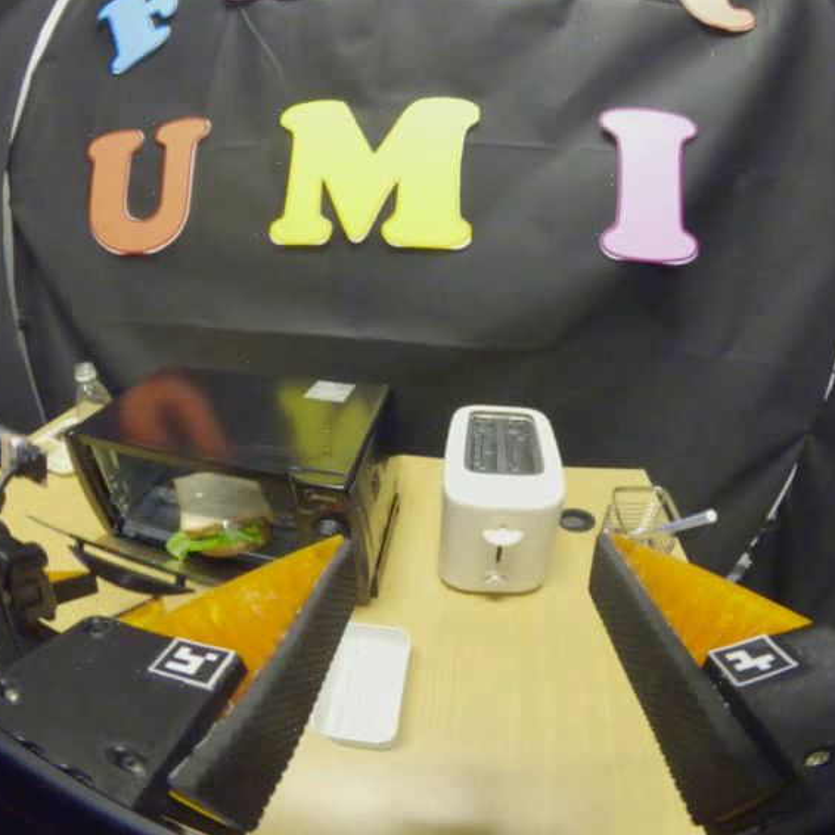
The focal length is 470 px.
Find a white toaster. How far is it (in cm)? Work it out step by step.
Pixel: (505, 486)
Opposite edges: (442, 496), (562, 502)
Size in pixels = sqrt((562 - 442)^2 + (502 - 496)^2) = 120 px
Real size: about 11.7 cm
Depth = focal length * real size / size in pixels = 470 * 11.7 / 120 = 45.8 cm
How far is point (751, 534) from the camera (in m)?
0.876
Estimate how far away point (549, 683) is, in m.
0.352
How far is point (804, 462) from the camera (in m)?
0.784
